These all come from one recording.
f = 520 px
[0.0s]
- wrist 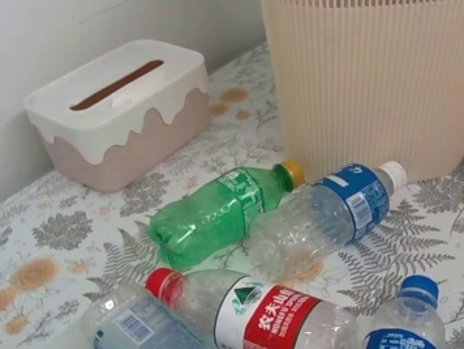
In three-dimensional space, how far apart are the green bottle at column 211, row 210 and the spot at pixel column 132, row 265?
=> 9.9 centimetres
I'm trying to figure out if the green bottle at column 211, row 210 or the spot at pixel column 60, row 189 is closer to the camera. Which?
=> The green bottle at column 211, row 210
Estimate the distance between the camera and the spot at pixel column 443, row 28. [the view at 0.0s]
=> 40.3 centimetres
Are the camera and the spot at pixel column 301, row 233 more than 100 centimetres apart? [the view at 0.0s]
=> No
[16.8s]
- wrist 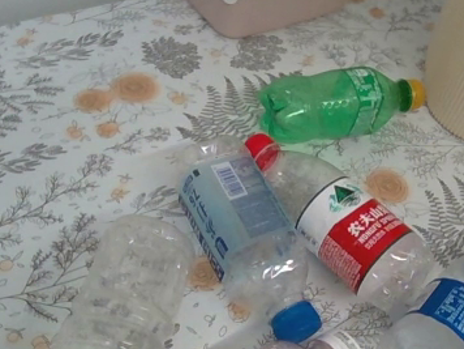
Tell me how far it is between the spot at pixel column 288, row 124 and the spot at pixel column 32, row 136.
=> 21.5 centimetres
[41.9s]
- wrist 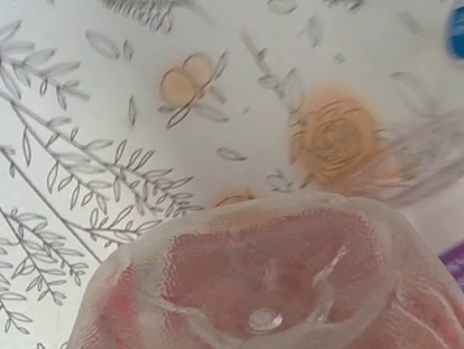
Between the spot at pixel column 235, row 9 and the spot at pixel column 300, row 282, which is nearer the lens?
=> The spot at pixel column 300, row 282
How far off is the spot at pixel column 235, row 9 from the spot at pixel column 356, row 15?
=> 3.7 centimetres
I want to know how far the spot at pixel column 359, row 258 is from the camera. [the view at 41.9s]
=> 7.6 centimetres
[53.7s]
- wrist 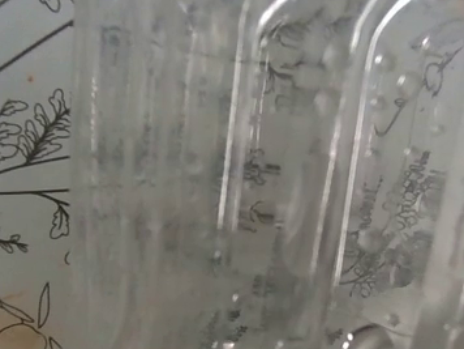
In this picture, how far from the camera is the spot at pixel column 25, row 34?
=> 8.9 centimetres
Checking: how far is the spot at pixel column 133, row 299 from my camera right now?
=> 10.1 centimetres
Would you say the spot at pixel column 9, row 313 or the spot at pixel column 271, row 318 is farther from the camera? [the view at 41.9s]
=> The spot at pixel column 9, row 313
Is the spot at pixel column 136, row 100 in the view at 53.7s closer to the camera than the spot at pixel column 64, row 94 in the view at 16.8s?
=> Yes
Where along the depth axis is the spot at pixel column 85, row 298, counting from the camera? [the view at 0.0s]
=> 46.6 centimetres
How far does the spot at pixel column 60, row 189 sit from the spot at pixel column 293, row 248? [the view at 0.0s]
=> 29.2 centimetres
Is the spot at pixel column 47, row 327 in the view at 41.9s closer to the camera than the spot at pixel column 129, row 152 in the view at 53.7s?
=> No
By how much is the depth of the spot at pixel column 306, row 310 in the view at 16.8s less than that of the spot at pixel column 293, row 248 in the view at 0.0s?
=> 11.8 centimetres
